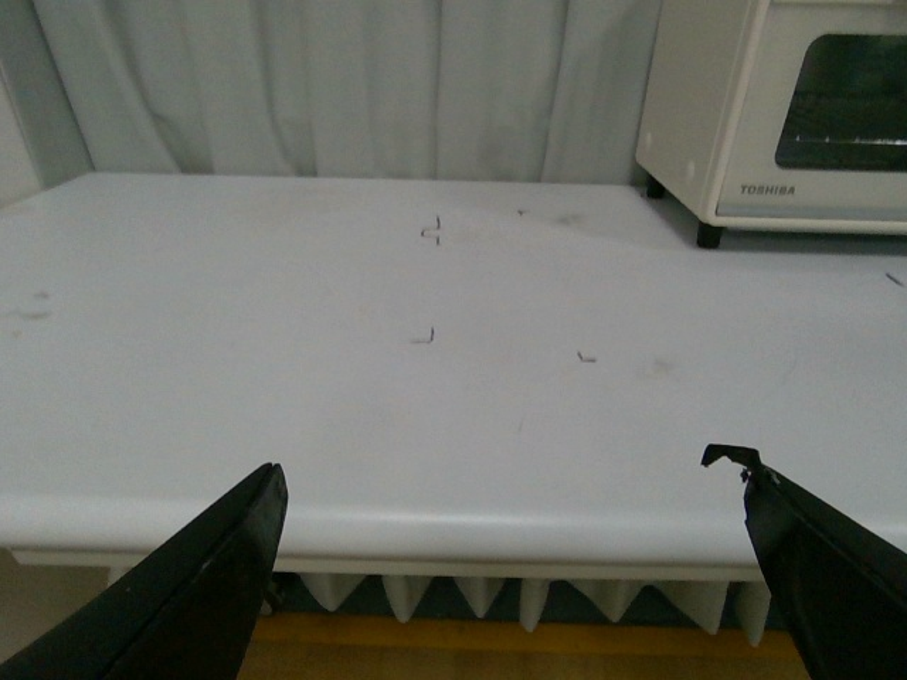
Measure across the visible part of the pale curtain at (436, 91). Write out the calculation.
Physical span ~ 63.7 cm
Endpoints: (68, 91), (644, 91)
Span in the image = 644 - 68 = 576 px
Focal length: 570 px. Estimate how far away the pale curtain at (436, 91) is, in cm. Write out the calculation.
Depth = focal length * physical span / span in the image = 570 * 63.7 / 576 = 63.0 cm
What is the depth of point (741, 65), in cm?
41.0
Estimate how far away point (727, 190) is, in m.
0.465
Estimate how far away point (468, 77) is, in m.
0.606
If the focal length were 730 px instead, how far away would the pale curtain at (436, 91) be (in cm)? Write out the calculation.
Depth = focal length * physical span / span in the image = 730 * 63.7 / 576 = 80.7 cm
